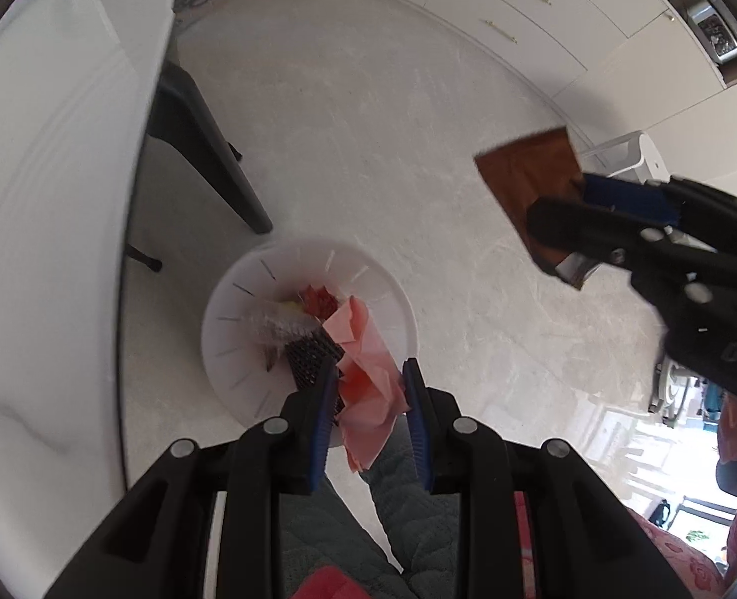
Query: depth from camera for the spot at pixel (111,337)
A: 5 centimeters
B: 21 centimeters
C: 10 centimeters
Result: C
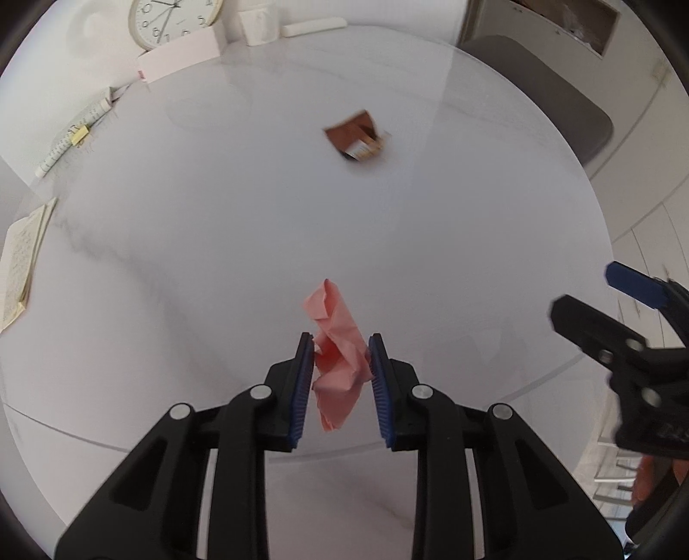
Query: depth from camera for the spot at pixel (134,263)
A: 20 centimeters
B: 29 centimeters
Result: A
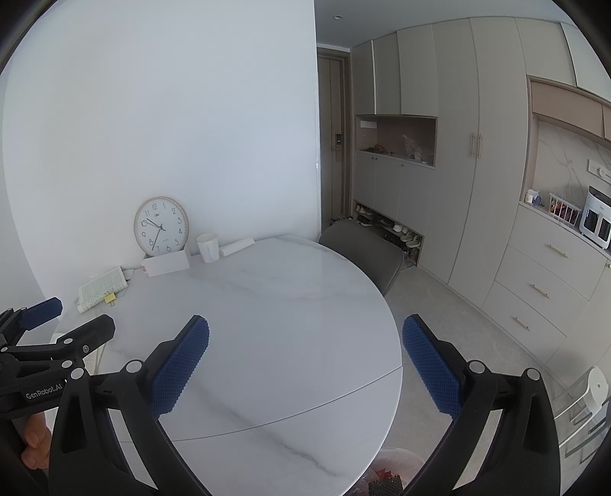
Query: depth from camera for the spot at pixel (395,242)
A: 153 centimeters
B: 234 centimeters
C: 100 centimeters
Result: B
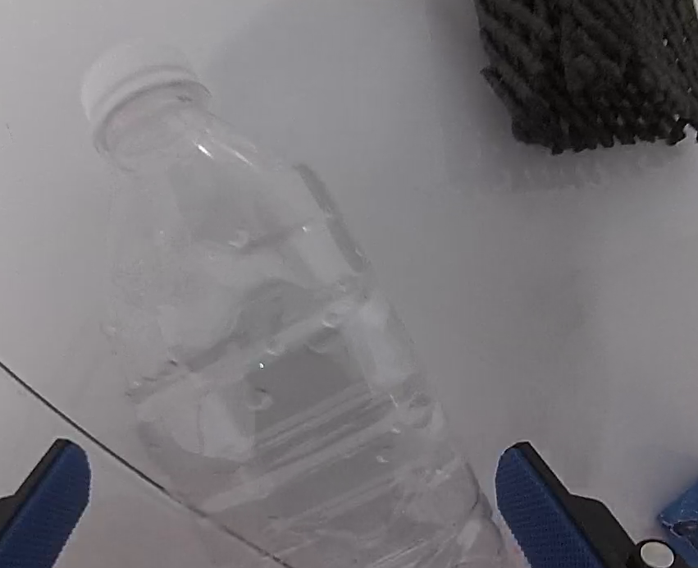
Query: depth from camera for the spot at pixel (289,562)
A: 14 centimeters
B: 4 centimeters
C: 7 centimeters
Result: A
